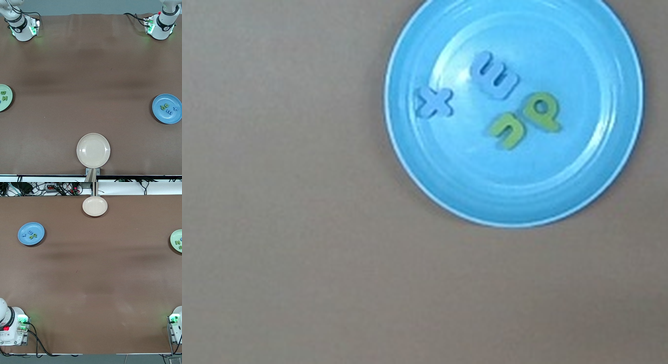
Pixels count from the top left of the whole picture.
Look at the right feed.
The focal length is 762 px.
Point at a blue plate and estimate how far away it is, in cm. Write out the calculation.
Position in the image: (512, 178)
Endpoints: (384, 97), (643, 97)
Size in pixels = 643 − 384 = 259 px
Actual size ≈ 20.0 cm
Distance = focal length × actual size / size in pixels = 762 × 20.0 / 259 = 58.8 cm
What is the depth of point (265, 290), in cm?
64.3
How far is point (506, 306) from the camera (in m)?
0.64
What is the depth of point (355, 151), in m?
0.62
